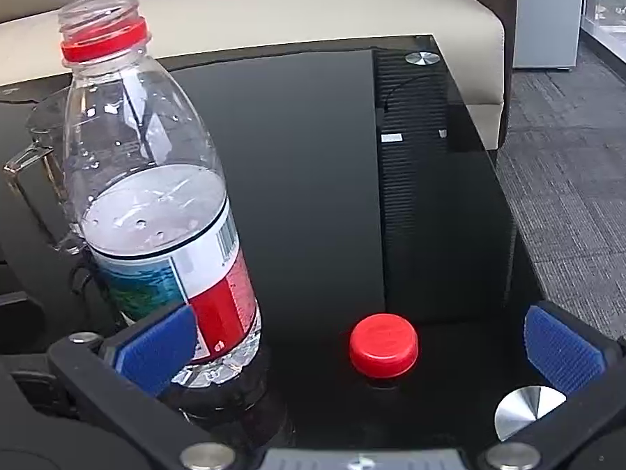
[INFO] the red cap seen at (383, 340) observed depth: 24cm.
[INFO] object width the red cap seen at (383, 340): 3cm.
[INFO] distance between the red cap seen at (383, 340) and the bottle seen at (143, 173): 14cm.
